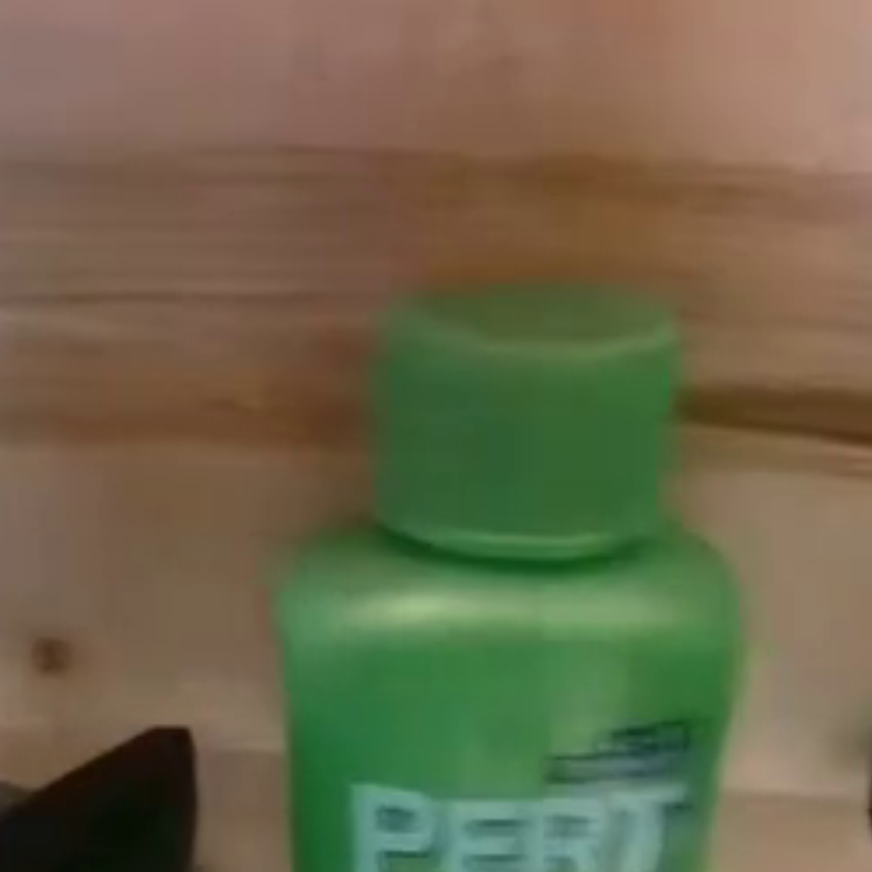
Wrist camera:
How far should the jaws open to grab the ribbed cap?
0.022 meters
